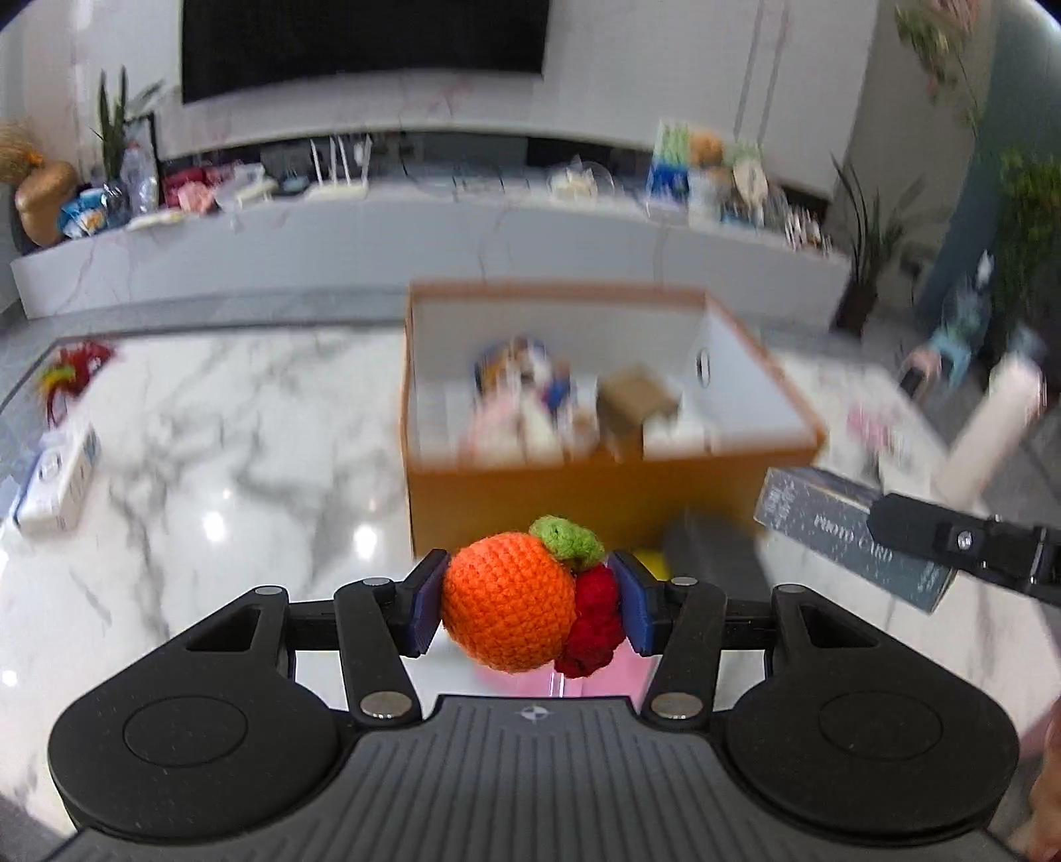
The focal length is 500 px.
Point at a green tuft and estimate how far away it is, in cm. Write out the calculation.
Pixel: (569, 543)
Opposite edges: (544, 516), (594, 565)
Span in the image = √((594 − 544)² + (565 − 516)²) = 70 px
Actual span ≈ 1.9 cm
Depth = focal length × actual span ÷ span in the image = 500 × 1.9 ÷ 70 = 13.6 cm
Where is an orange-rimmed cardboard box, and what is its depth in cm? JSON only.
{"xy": [605, 330], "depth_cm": 46.7}
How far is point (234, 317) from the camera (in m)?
1.31
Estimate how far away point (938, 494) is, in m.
0.45
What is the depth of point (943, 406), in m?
1.48
